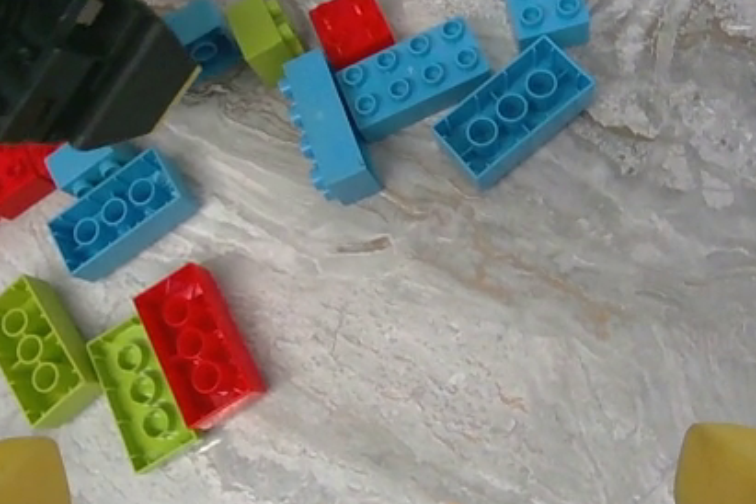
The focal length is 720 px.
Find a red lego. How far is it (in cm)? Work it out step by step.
Pixel: (210, 372)
Edge pixels: (161, 363), (235, 327)
Apparent span = sqrt((235 - 161)**2 + (363 - 327)**2) = 82 px
True span ~ 3.6 cm
Distance = focal length * true span / apparent span = 720 * 3.6 / 82 = 31.6 cm
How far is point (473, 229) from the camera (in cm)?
31.2
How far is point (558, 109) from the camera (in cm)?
29.4
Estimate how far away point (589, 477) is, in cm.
27.2
